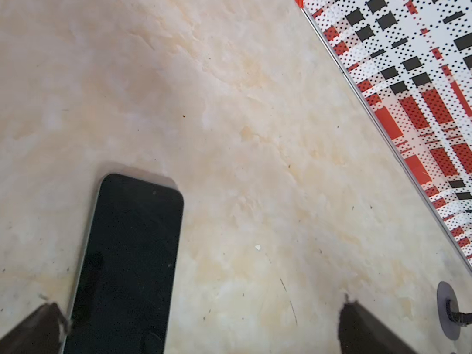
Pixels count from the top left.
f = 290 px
left or right to line up w/ the phone at pixel <128, 293>?
Options: right | left
Answer: left
how far ahead along the gripper direction is the phone at pixel <128, 293>
Options: 3.4 in | 2.2 in
Answer: 3.4 in
